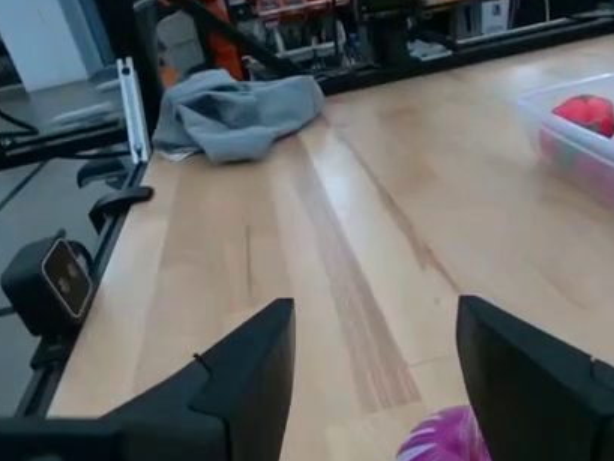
depth to the spot at pixel (86, 125) - 73.2 centimetres
depth to the spot at pixel (258, 92) - 59.7 centimetres
depth to the spot at pixel (605, 107) - 36.3 centimetres
